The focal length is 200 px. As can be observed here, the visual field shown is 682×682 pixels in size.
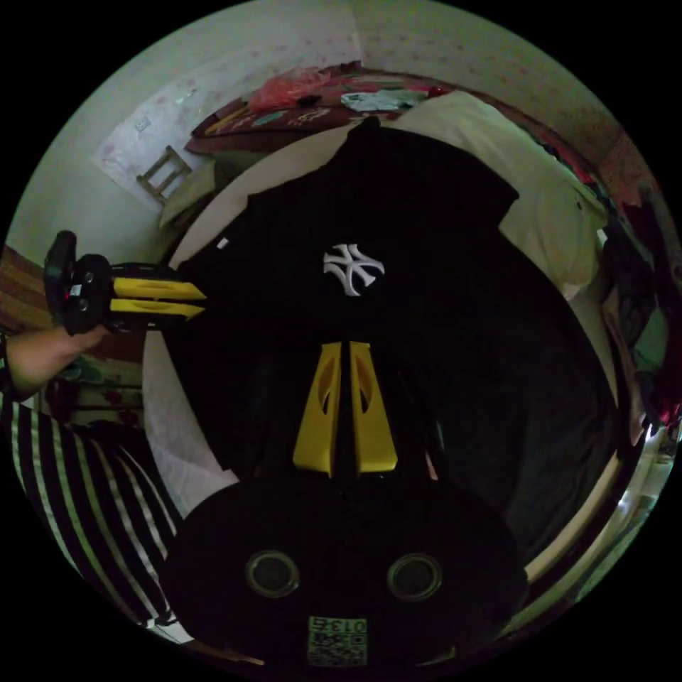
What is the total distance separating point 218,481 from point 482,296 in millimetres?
487

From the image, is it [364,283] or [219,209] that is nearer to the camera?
[364,283]

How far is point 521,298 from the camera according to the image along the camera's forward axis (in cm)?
21.7

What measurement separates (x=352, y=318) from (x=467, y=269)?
179 millimetres

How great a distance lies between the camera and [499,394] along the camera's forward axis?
206 mm

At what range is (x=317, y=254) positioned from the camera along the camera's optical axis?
0.899ft

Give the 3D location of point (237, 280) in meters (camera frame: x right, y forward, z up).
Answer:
(-0.172, 0.289, 0.110)

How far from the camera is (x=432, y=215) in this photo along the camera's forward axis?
0.254 metres

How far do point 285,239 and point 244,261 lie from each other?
0.257ft

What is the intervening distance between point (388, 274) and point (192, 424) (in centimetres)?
39.1

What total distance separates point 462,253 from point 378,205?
0.154 metres

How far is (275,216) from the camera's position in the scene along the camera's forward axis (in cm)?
30.0

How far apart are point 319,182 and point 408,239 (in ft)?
0.697

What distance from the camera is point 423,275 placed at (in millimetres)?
246

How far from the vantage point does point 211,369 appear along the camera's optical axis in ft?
0.882

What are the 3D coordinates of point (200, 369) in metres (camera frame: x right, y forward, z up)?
(-0.229, 0.273, -0.033)

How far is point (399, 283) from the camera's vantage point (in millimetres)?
250

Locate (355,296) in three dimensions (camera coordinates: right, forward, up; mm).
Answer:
(15, 255, 68)

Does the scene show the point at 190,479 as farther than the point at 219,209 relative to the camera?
No

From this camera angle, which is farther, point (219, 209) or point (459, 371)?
point (219, 209)

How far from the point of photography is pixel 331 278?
10.38 inches
